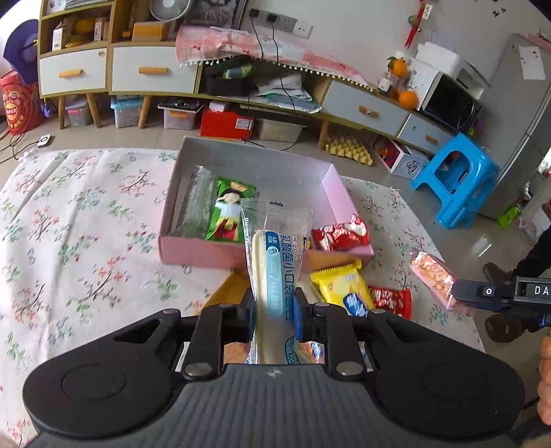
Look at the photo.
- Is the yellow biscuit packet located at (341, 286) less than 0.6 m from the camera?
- yes
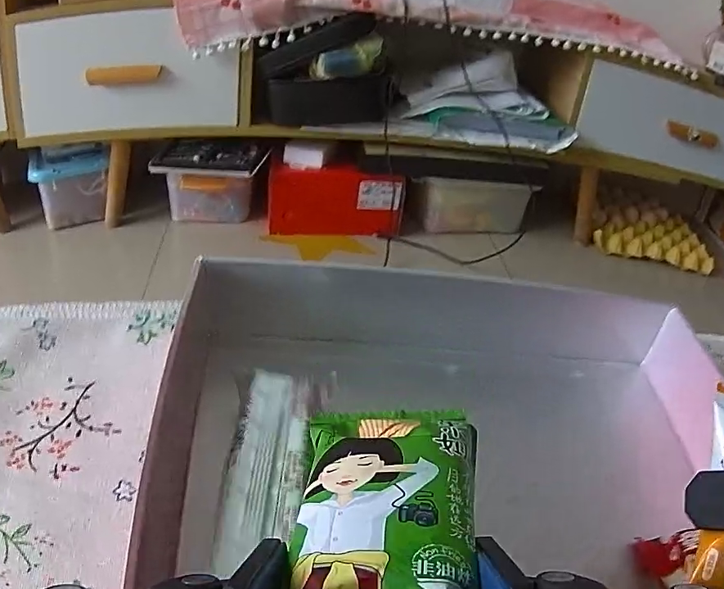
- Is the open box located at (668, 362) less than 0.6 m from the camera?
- yes
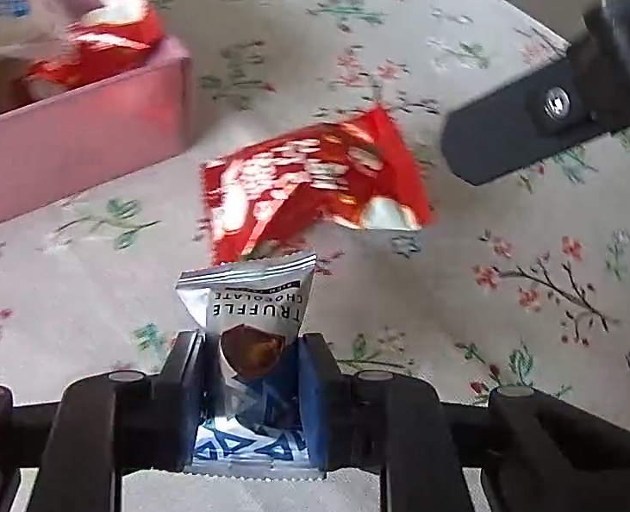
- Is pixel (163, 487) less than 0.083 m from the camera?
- no
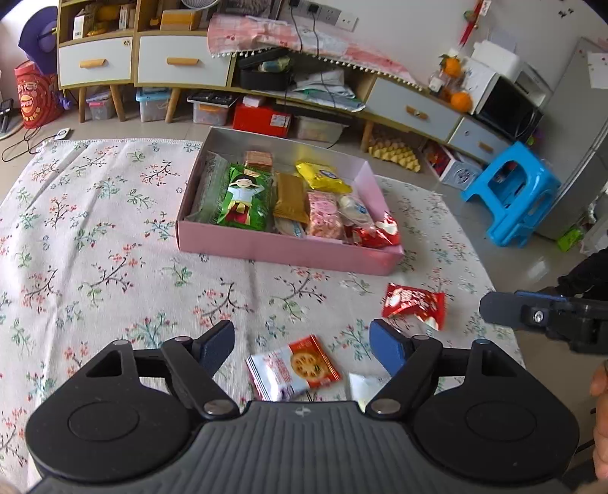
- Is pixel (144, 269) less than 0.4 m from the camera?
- yes
